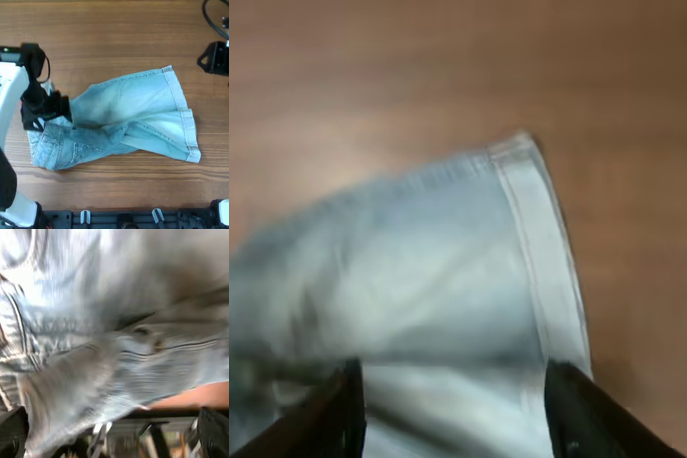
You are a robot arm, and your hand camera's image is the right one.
**Question:** The hemmed leg at (391, 280) is on the left or the right of the end effector?
**Answer:** left

**Question:** 20 cm forward along the gripper axis — would that still leave it short of the hemmed leg at (391, 280)?
**Answer:** yes

